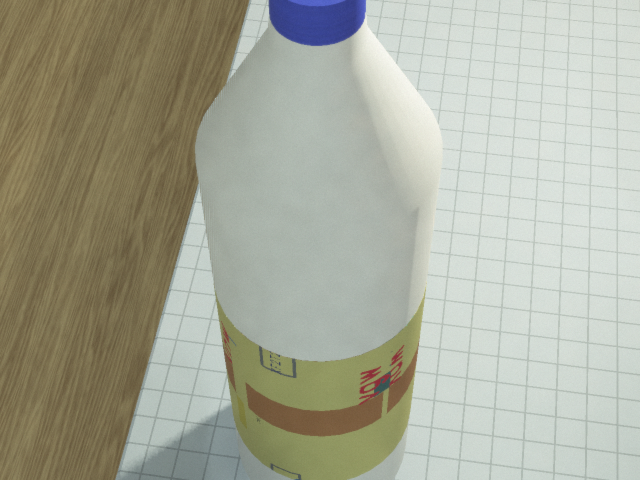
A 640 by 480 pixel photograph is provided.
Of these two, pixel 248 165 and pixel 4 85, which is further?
pixel 4 85

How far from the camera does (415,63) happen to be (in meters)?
0.744

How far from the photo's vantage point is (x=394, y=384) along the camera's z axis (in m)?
0.477

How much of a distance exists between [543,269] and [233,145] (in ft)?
1.055

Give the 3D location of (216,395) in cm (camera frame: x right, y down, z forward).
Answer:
(-5.6, 8.3, 60.0)

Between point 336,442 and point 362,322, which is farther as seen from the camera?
point 336,442

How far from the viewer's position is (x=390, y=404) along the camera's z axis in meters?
0.489

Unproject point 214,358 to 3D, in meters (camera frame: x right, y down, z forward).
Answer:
(-0.058, 0.065, 0.613)

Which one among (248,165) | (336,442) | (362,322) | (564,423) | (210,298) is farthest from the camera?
(210,298)

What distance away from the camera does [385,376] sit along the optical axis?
46.2cm

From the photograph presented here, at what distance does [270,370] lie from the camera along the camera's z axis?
17.70 inches

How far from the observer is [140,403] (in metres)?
0.597

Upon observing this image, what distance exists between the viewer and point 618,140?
70.4 cm

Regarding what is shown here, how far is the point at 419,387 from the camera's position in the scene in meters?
0.602

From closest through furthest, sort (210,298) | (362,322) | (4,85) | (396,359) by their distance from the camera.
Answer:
(362,322)
(396,359)
(210,298)
(4,85)

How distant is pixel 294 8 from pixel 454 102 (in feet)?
1.338

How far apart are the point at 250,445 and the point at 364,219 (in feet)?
0.645

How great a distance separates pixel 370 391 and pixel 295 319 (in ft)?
0.230

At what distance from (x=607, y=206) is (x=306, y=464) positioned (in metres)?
0.271

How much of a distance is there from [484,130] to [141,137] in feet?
3.380

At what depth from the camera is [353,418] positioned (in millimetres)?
478

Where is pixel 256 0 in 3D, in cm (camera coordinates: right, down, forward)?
(-4.4, -16.7, 78.1)
